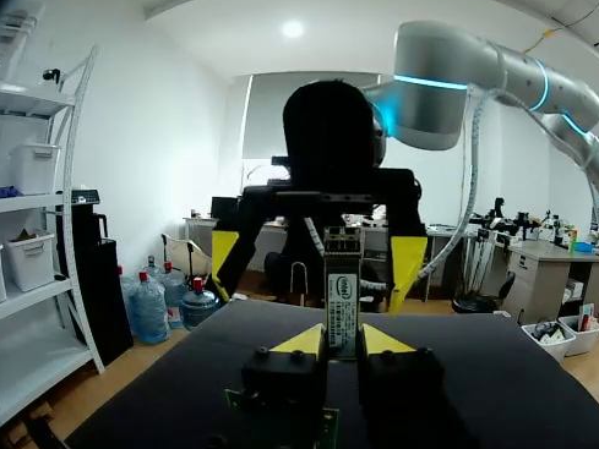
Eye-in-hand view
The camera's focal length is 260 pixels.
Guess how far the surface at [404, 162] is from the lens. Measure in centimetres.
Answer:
Roughly 263.4 cm from the viewpoint.
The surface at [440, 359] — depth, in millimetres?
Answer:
Its depth is about 343 mm.
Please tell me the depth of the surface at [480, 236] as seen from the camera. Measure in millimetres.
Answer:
About 1916 mm.
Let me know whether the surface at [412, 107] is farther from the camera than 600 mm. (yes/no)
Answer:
no
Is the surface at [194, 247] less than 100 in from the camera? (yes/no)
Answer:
yes
